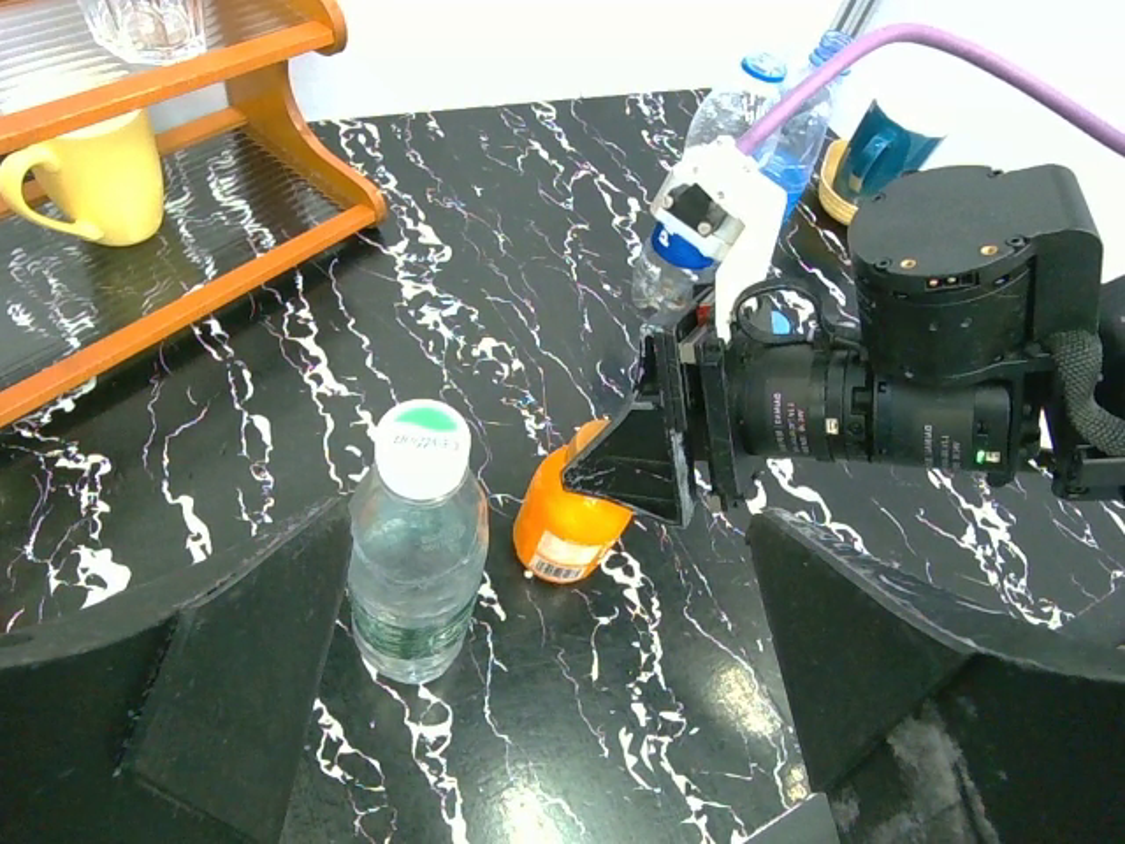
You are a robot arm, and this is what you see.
Measured from the camera, what are the coordinates of the orange bottle along x right, y down, z forward? Please use cm.
Answer:
(0.0, 6.3, 40.6)
